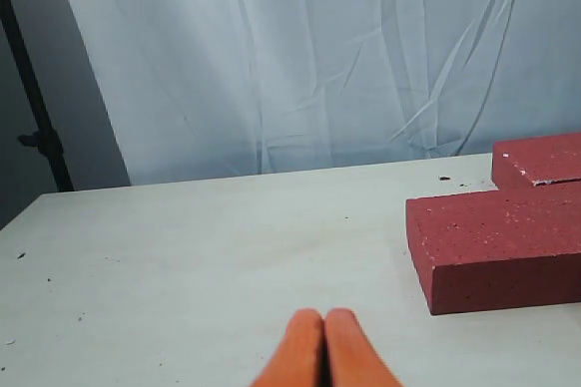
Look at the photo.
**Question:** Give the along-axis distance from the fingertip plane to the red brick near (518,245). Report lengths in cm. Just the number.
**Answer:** 26.5

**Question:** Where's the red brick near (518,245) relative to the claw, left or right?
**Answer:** right

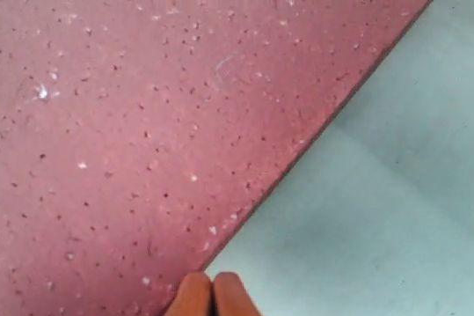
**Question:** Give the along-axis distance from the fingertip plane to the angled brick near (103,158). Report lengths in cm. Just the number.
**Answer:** 2.4

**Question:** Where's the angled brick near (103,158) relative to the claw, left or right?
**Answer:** left

